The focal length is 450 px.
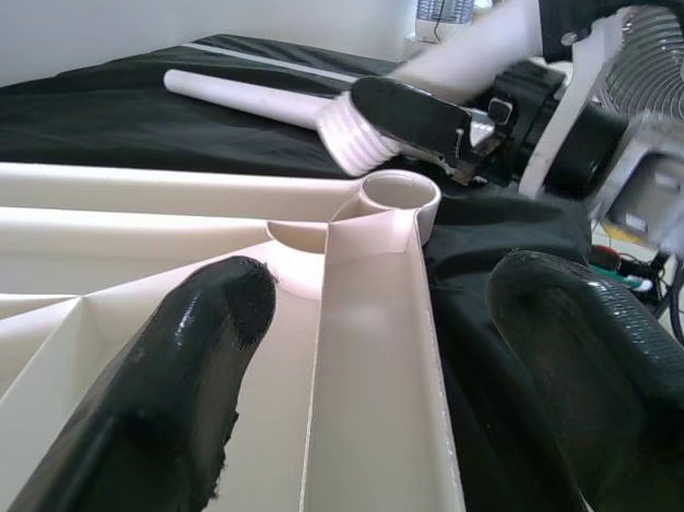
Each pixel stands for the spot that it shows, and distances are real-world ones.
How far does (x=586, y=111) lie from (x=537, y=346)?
0.150 meters

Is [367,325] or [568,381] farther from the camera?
[367,325]

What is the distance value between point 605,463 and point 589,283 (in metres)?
0.027

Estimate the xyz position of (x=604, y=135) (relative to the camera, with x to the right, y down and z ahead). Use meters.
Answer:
(0.111, -0.051, 0.187)

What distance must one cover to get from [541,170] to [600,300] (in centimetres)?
14.6

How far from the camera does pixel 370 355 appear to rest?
212 millimetres

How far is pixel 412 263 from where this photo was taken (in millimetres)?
257

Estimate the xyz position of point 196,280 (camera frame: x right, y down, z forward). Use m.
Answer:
(-0.026, 0.004, 0.080)

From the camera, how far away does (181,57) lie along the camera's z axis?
0.723 meters

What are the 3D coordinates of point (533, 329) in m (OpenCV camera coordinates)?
(0.036, 0.014, 0.083)

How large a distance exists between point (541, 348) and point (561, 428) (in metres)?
0.014

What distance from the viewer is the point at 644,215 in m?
0.185

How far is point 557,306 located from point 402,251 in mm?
202

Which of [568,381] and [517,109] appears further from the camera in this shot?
[517,109]

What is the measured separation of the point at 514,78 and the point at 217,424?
192 mm

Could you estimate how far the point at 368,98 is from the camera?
0.739 feet

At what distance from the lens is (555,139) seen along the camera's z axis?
0.192 metres

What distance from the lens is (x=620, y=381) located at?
0.061 metres

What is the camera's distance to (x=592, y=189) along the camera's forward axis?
195 millimetres

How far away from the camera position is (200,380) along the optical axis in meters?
0.063

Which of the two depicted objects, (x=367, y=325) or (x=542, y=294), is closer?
(x=542, y=294)
